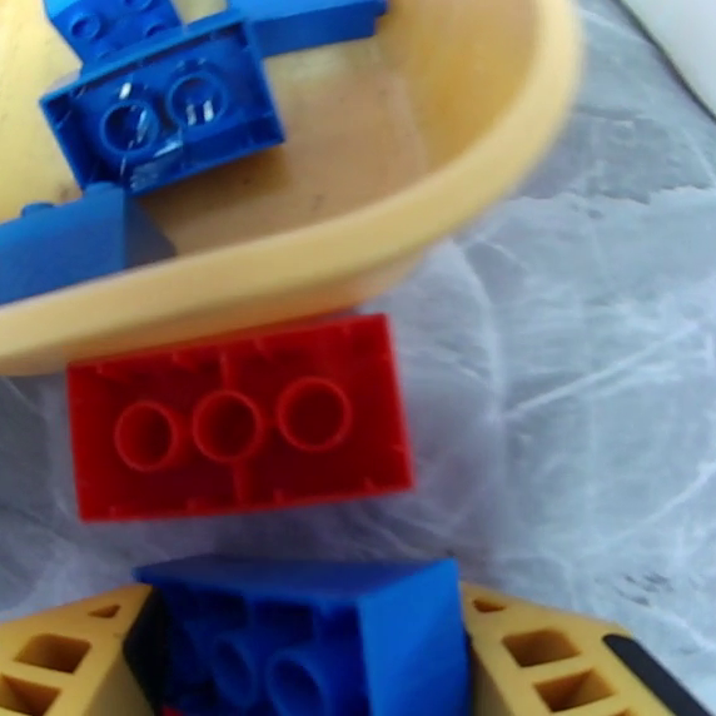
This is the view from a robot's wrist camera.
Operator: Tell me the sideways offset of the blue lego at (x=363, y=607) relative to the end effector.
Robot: My estimate is 5 mm to the right.
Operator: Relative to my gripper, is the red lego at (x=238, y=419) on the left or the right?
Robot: The red lego at (x=238, y=419)? left.
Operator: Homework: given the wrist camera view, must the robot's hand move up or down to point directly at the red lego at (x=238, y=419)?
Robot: Shift up.
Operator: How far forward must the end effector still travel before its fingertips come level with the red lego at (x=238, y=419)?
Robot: 22 mm from the fingertips.
